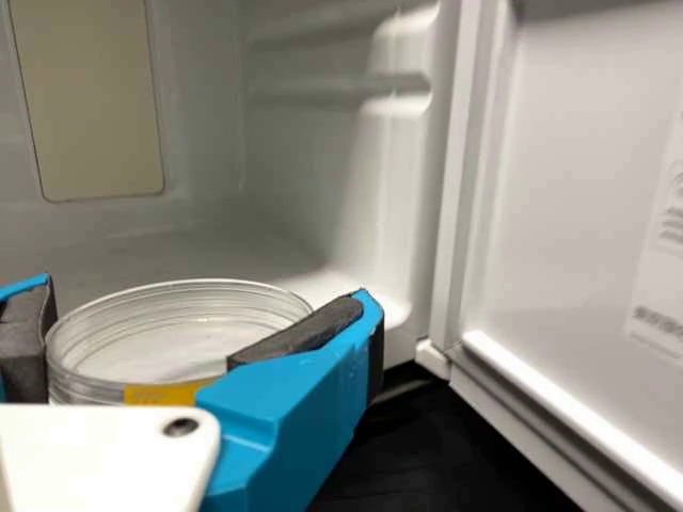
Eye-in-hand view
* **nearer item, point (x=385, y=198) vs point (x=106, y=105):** Point (x=385, y=198)
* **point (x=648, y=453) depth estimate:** 18.4 centimetres
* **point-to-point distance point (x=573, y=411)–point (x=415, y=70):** 20.1 centimetres
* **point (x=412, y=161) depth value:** 29.6 centimetres
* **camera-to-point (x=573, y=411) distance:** 21.1 centimetres
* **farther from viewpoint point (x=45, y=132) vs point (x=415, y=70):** Point (x=45, y=132)
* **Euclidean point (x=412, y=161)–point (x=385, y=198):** 3.9 centimetres
